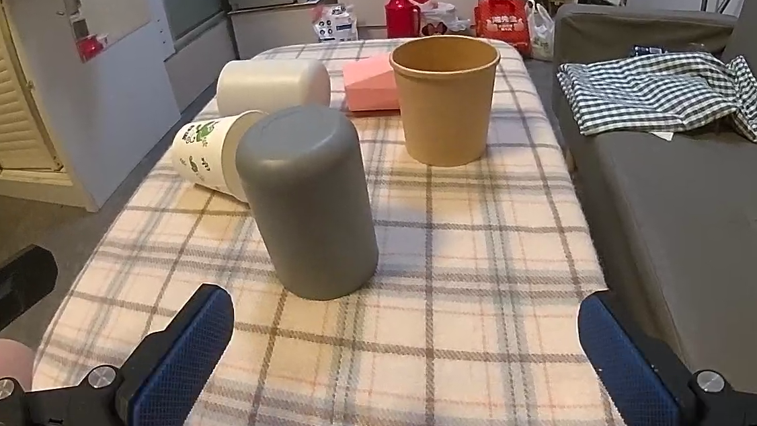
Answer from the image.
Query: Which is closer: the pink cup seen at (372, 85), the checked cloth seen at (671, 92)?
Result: the pink cup
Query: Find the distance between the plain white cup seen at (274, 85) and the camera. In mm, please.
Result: about 373 mm
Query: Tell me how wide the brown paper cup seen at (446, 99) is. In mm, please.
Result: about 74 mm
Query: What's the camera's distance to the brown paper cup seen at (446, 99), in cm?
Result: about 30.7 cm
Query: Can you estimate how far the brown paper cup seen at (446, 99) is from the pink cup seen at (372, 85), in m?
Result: about 0.115 m
